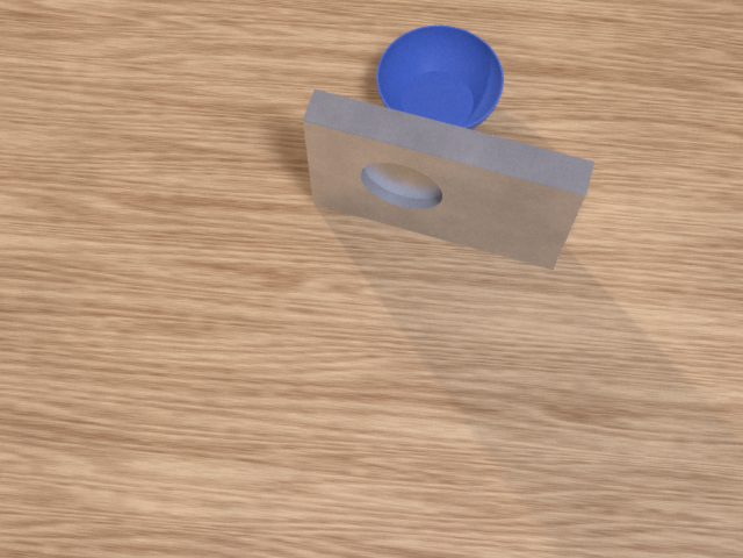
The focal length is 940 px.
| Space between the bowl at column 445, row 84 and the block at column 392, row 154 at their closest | 1.3 inches |
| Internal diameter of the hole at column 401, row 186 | 2.0 inches |
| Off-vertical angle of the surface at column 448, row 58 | 41° |
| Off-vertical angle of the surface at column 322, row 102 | 90° |
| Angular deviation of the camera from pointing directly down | 23° |
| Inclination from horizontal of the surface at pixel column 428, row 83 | 0° |
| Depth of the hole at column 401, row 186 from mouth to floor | 0.3 inches |
